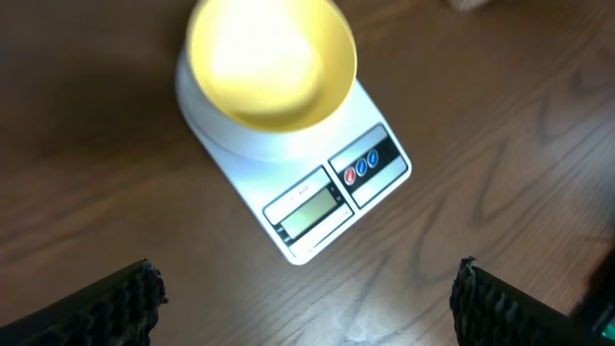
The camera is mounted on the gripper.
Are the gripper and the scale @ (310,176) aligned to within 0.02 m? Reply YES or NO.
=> NO
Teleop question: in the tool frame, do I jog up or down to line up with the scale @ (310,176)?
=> down
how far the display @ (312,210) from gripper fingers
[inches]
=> 7.1
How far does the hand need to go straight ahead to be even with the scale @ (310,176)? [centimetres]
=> 17.6
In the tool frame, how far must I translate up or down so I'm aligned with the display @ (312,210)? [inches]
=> 3.1 down
